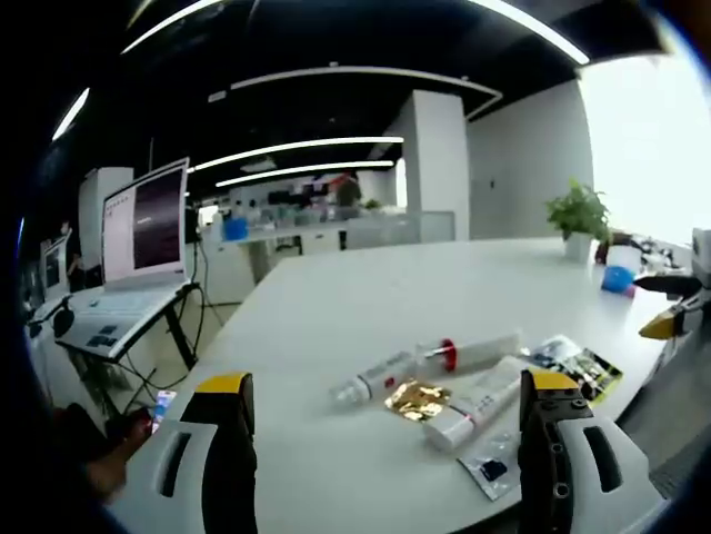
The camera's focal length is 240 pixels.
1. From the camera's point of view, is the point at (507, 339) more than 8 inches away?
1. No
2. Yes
2. Yes
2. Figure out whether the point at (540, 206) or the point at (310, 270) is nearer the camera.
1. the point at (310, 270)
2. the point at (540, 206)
1. the point at (310, 270)
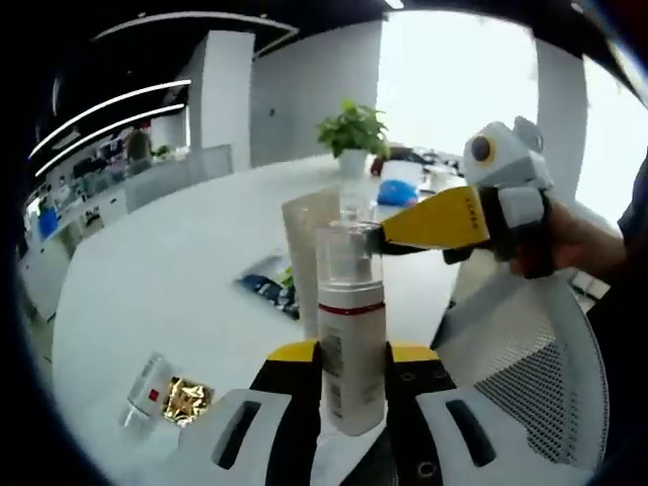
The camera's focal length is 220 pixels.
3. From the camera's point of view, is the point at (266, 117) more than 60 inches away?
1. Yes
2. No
1. Yes
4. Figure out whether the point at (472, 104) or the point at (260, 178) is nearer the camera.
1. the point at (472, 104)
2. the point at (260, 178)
2. the point at (260, 178)
